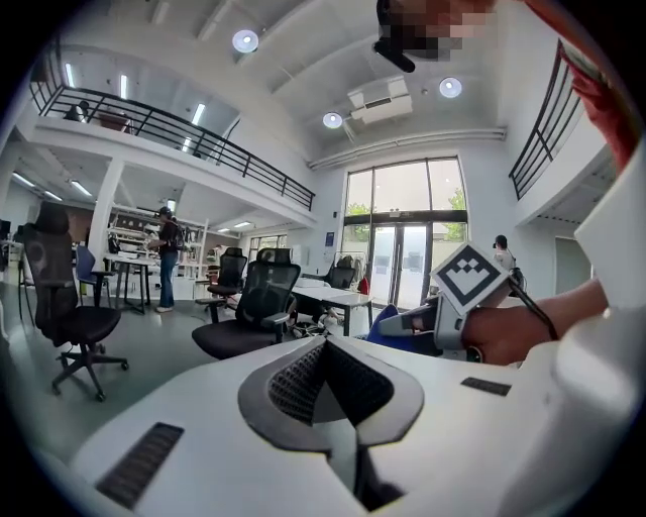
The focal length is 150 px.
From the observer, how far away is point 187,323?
1.578 m

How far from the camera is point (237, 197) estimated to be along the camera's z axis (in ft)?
9.994

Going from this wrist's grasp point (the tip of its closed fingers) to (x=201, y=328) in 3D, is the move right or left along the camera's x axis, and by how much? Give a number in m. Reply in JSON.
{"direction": "left", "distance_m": 0.814}

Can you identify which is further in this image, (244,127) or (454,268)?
(244,127)

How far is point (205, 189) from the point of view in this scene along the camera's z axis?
8.673 feet

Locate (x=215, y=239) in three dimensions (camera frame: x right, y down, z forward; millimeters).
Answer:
(-5237, -1000, 6546)

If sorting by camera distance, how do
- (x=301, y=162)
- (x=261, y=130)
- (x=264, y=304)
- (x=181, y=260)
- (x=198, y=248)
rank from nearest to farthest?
(x=264, y=304), (x=181, y=260), (x=198, y=248), (x=261, y=130), (x=301, y=162)

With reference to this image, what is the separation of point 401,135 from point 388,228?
9.129 ft

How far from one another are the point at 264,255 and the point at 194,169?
275.5cm

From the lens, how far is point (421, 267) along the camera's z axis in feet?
11.665

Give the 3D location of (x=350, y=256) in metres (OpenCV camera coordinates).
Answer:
(0.783, -0.092, 4.260)

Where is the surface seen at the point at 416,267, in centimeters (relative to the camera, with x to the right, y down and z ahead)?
(243.1, 17.8, 362.5)

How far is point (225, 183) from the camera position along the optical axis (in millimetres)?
2751

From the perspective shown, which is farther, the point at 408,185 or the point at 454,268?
the point at 408,185

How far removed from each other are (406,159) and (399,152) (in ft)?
1.035

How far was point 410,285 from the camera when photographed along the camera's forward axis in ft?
12.050

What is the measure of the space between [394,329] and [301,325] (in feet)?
6.704

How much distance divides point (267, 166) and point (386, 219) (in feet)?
11.768

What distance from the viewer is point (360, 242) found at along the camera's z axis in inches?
177.68

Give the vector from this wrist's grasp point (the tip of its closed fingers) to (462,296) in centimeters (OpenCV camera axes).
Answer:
(13.4, -1.7, 1.1)

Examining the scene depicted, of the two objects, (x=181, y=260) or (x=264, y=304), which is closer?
(x=264, y=304)

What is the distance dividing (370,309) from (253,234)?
6.942 m

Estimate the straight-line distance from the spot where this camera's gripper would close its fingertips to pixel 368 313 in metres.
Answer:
1.532

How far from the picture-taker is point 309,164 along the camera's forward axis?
4.962 m

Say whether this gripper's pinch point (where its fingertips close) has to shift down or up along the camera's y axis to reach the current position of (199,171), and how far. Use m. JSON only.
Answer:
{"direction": "up", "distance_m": 1.815}

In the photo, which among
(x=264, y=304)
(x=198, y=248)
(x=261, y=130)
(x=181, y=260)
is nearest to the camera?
(x=264, y=304)

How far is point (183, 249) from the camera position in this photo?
179.3cm
